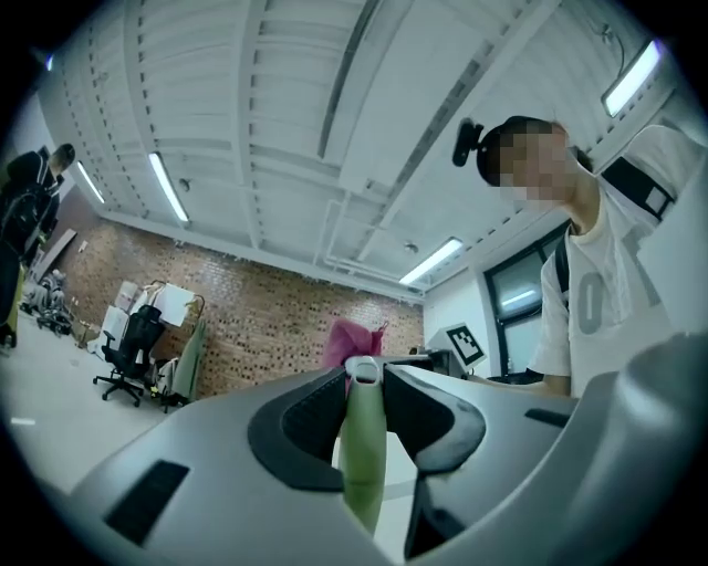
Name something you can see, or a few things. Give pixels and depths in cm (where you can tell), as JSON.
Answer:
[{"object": "handle", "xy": [364, 454]}, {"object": "cloth", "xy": [352, 342], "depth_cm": 20.1}]

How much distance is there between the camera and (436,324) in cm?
297.3

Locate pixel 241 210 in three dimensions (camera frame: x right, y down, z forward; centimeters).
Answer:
(-185.1, -111.9, 215.9)

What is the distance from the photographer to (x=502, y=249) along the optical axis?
199.1 centimetres

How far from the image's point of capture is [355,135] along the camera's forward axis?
105.0 centimetres

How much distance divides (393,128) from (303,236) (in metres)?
2.055

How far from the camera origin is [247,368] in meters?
1.929

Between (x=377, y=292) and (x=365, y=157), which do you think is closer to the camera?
(x=365, y=157)

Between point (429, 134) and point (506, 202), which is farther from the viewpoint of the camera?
point (506, 202)

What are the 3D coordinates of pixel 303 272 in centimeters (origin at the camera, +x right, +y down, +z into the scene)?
(-100.6, -17.3, 284.8)

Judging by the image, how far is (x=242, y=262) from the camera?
252.9 cm

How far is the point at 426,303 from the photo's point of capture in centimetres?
339.4

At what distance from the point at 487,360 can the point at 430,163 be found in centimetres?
247.8

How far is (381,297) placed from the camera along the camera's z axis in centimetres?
324.3

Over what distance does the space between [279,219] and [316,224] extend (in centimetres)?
61.5

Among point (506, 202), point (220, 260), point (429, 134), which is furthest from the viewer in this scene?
point (220, 260)

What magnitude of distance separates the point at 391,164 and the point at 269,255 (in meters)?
2.473

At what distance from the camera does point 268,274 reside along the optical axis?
2.621 metres
